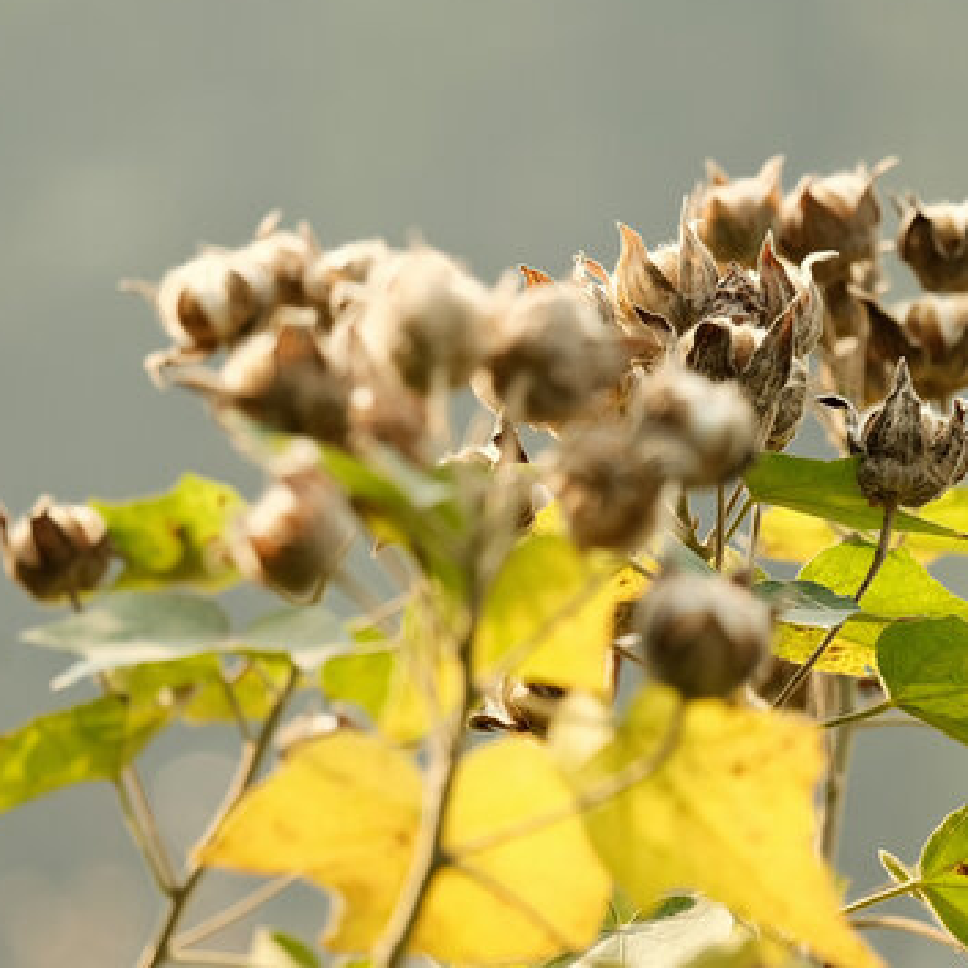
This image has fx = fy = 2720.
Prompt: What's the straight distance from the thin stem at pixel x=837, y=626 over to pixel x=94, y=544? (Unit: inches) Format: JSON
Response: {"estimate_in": 5.0}

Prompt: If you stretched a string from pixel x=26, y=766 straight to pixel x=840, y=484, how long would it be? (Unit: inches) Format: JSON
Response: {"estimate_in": 5.6}

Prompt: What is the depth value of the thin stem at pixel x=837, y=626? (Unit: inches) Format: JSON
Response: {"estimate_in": 17.5}

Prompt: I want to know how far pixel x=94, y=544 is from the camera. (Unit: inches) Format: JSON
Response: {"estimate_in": 18.3}

